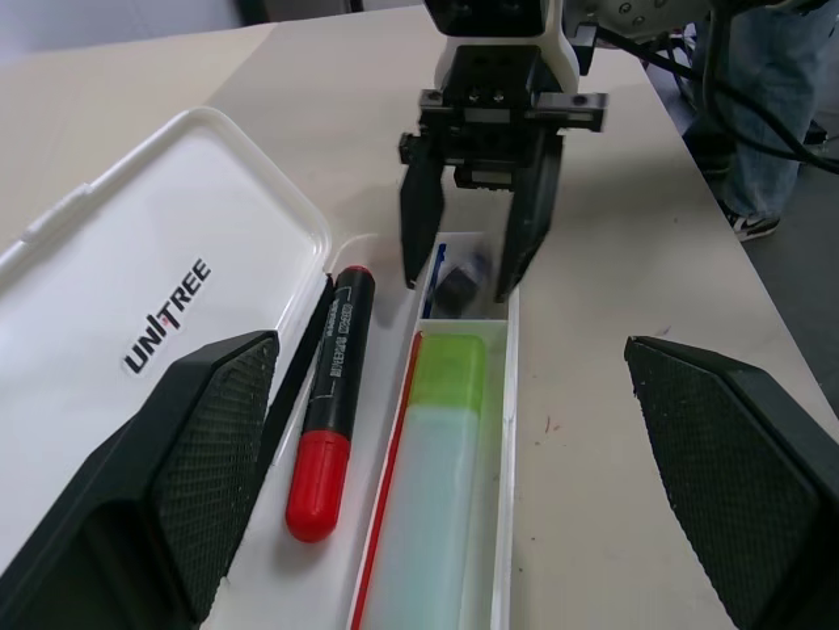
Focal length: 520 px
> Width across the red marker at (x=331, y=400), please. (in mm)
16 mm
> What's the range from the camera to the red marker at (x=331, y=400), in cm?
17.4 cm
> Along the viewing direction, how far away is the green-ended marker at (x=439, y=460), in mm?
169 mm
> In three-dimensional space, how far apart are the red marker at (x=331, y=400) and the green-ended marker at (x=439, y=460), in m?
0.041 m
